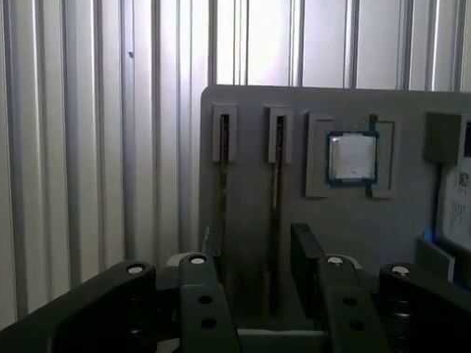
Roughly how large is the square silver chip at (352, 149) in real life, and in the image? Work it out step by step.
Real size ≈ 3.2 cm
Edges: (352, 133), (352, 180)
Size in the image = 180 - 133 = 47 px
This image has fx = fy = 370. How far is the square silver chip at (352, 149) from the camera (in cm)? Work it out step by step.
Depth = focal length * real size / size in the image = 370 * 3.2 / 47 = 25.2 cm
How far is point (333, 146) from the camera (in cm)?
24.7
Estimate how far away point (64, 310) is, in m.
0.084
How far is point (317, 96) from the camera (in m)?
0.253
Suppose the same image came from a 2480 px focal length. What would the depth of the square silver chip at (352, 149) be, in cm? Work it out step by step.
Depth = focal length * real size / size in the image = 2480 * 3.2 / 47 = 168.9 cm
